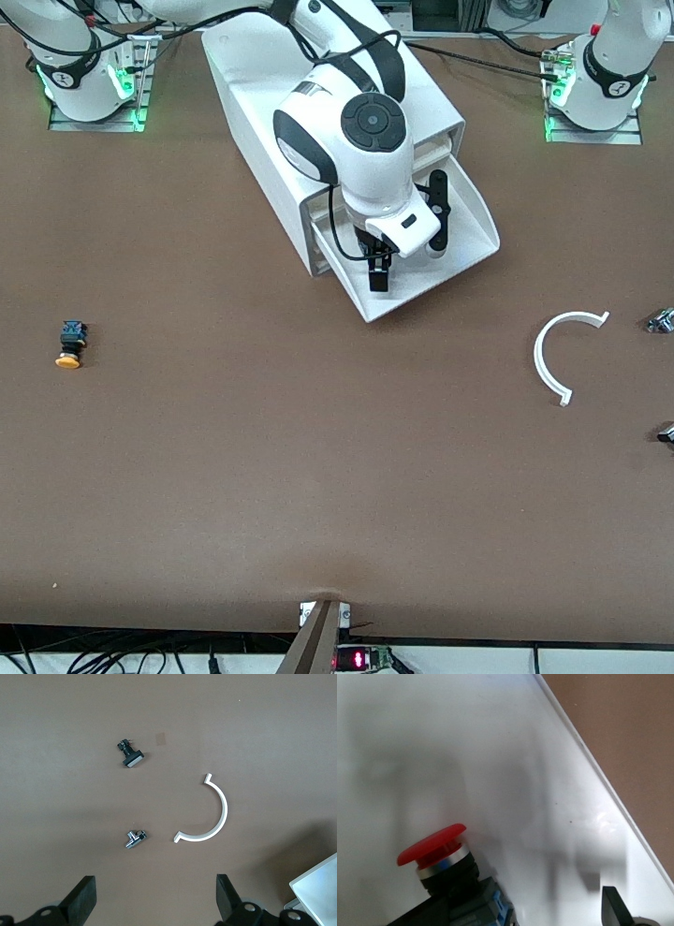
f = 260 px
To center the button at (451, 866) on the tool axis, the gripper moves 3.7 cm left and 2.8 cm up.
